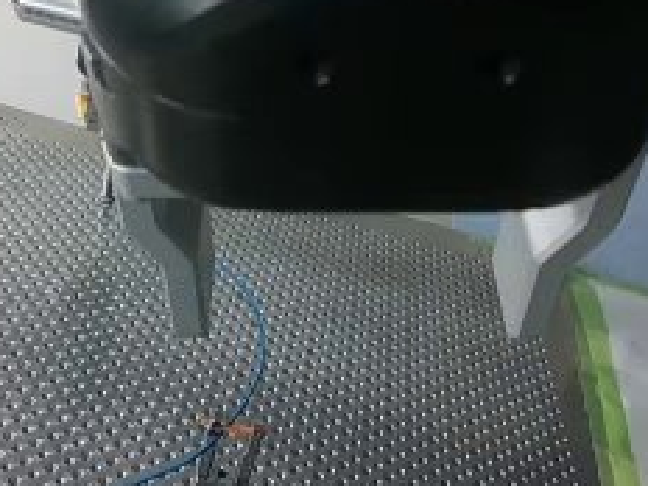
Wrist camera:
- What's the additional depth of point column 560, row 400 compared with the clipped post at pixel column 227, row 445 in metres?
- 0.37m
- Find the distance between point column 76, row 353 and the camera. Report lengths in metres.
- 0.73m
- Depth-wise, which is further back, point column 643, row 263 or point column 330, row 319?
- point column 643, row 263
- Give the depth of point column 124, row 456 relative to the camera. Report lengths in metres.
- 0.65m
- Any idea how far the clipped post at pixel column 227, row 445 is from point column 330, row 319 in metres?
- 0.39m
- How far do you reckon point column 76, row 353 is from point column 643, row 263 in metres?
- 0.77m
